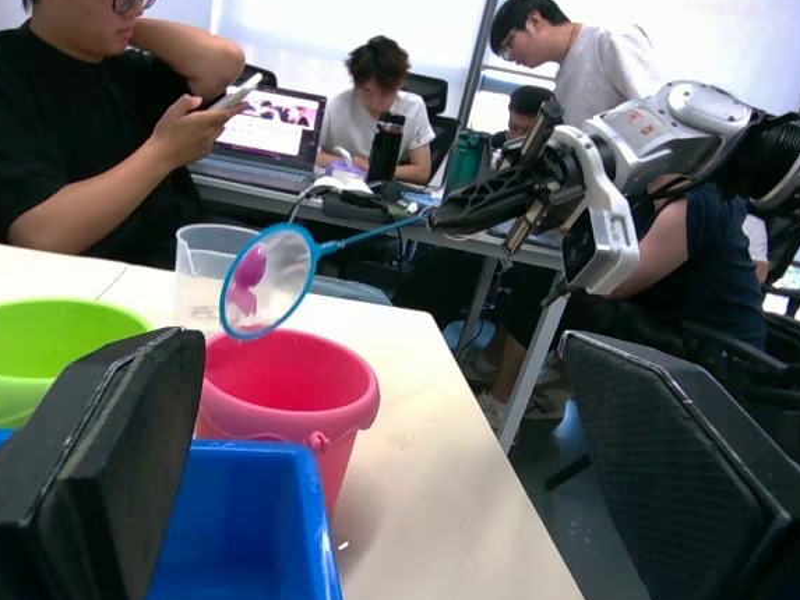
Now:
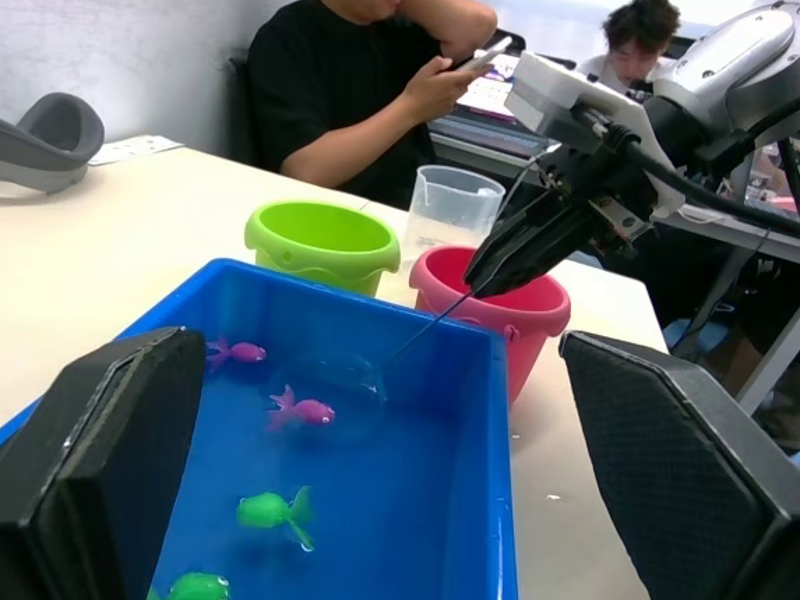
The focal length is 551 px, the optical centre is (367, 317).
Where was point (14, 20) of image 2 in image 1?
out of view
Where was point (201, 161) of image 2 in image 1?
out of view
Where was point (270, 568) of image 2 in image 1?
out of view
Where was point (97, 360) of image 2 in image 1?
on the gripper
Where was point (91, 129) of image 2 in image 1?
out of view
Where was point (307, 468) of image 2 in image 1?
out of view
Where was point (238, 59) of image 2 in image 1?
out of view
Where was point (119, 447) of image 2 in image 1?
on the gripper
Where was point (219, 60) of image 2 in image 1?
out of view
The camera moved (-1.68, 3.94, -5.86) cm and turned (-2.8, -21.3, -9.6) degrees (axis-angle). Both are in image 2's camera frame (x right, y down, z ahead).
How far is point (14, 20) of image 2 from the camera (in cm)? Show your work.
In image 1: out of view, so can't triangulate
Estimated depth ≈ 67.8 cm
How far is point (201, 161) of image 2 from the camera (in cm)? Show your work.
In image 1: out of view, so can't triangulate
Estimated depth ≈ 85.8 cm
